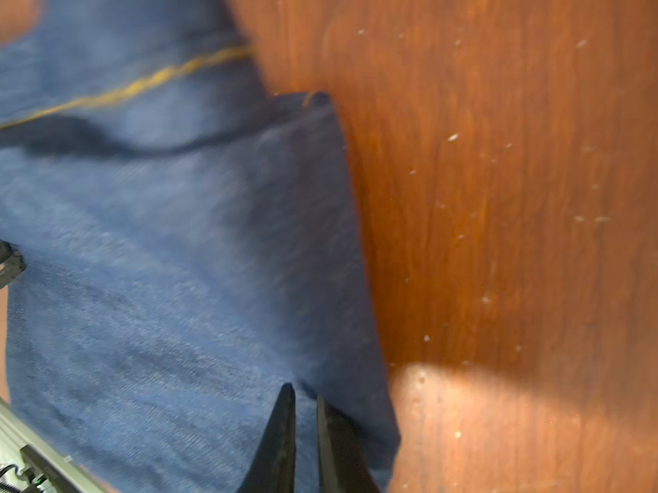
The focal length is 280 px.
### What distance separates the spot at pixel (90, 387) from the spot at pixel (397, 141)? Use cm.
~19.9 cm

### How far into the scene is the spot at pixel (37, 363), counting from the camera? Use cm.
~17.4 cm

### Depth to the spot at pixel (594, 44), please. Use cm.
~6.9 cm

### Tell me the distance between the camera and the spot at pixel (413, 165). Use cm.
~9.0 cm

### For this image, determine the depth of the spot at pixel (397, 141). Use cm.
~9.0 cm

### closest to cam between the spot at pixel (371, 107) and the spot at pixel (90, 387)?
the spot at pixel (371, 107)

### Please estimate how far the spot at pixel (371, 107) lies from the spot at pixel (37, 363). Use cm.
~25.6 cm

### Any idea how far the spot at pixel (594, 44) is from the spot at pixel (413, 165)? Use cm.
~4.6 cm

